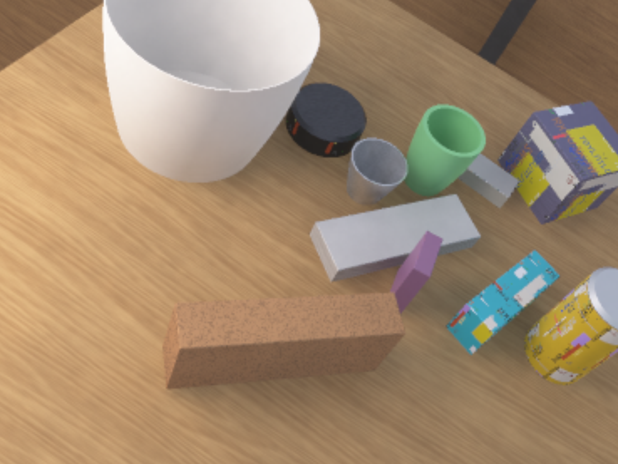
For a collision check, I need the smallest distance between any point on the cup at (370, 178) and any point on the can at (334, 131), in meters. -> 0.019
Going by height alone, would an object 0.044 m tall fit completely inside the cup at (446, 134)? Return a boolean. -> true
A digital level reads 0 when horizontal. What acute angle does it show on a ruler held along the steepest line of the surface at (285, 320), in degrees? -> 0
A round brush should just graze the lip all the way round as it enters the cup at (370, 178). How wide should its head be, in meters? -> 0.058
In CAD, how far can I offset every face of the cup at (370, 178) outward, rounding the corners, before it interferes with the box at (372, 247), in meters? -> 0.013
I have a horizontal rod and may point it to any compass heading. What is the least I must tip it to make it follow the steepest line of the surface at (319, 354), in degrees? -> 90
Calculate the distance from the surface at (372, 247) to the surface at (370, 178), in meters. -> 0.105
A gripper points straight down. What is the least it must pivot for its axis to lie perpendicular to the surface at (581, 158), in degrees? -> 0
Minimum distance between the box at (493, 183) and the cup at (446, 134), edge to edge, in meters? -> 0.006
